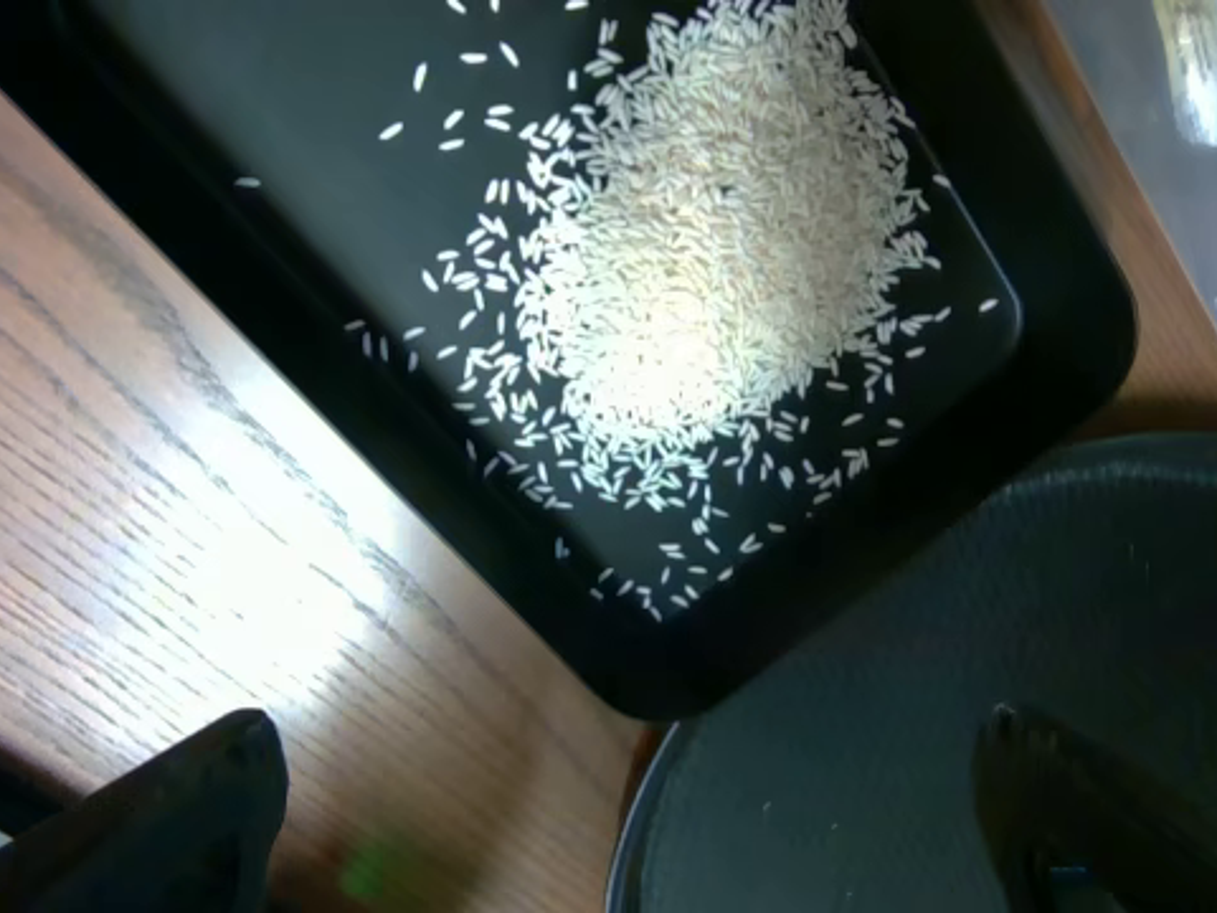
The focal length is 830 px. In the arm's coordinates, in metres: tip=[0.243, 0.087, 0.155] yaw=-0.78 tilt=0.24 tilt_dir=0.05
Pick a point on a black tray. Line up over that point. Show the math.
Black tray: at (302, 252)
Where the gripper would land: (546, 417)
Offset right in the picture ≈ -0.068 m
Offset up in the picture ≈ 0.050 m
Picture right, in the arm's axes = (cos(yaw), sin(yaw)) = (cos(-0.78), sin(-0.78)) = (0.711, -0.703)
Picture up, in the arm's axes = (-sin(yaw), cos(yaw)) = (0.703, 0.711)
Move = offset right · picture right + offset up · picture up = -0.068 · (0.711, -0.703) + 0.050 · (0.703, 0.711) = (-0.013, 0.083) m
New position = tip + move = (0.243, 0.087) + (-0.013, 0.083) = (0.230, 0.170) m
Length of the move = √((-0.013)² + 0.083²) = 0.084 m
Already lined up (within 0.02 m)? 0.084 ≥ 0.02, so no
